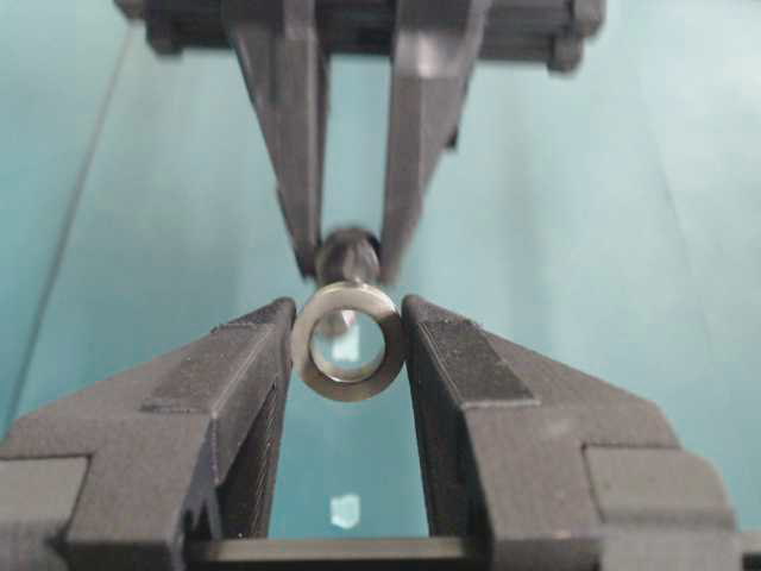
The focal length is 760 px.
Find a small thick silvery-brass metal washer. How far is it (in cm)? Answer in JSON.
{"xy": [339, 383], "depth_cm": 15.0}
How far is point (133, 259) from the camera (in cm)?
37.0
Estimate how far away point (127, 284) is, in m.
0.362
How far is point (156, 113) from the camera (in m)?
0.431
